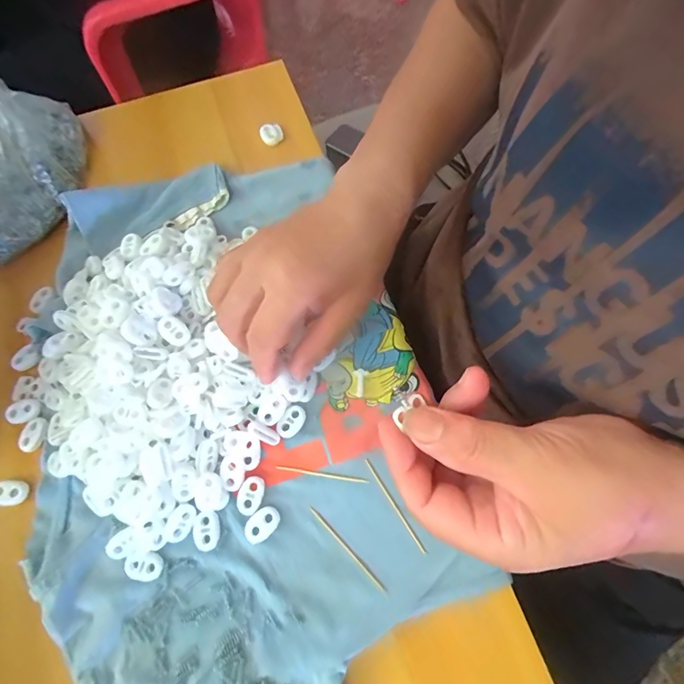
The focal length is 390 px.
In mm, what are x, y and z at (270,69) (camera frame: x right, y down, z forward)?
(-71, -271, 393)

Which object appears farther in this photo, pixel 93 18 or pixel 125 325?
pixel 93 18

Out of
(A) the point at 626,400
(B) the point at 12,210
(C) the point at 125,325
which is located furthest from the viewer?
(B) the point at 12,210

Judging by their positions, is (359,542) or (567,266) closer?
(567,266)

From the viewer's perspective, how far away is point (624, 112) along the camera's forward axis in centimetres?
15.6

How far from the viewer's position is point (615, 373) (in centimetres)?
18.7

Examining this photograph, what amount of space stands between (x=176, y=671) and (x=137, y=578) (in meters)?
0.05

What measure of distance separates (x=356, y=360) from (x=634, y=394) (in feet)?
0.52

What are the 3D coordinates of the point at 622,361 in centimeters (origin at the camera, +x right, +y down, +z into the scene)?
(13.0, 0.9, 18.3)

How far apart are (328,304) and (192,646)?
0.678ft

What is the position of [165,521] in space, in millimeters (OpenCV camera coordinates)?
(-106, 108, 237)

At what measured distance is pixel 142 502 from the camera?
236mm

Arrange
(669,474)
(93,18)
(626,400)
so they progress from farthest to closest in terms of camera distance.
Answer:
(93,18) > (626,400) > (669,474)

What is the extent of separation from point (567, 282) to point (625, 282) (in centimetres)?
2.6

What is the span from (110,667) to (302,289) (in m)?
0.23

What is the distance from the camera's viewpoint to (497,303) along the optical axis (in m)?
0.24

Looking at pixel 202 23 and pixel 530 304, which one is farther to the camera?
pixel 202 23

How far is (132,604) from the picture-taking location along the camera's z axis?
8.94 inches

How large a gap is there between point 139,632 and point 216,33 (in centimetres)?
88.4

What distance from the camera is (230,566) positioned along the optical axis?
0.23 meters

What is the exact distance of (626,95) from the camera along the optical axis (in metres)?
0.15

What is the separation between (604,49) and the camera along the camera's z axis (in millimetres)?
155

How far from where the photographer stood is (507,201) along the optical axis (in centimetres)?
20.7
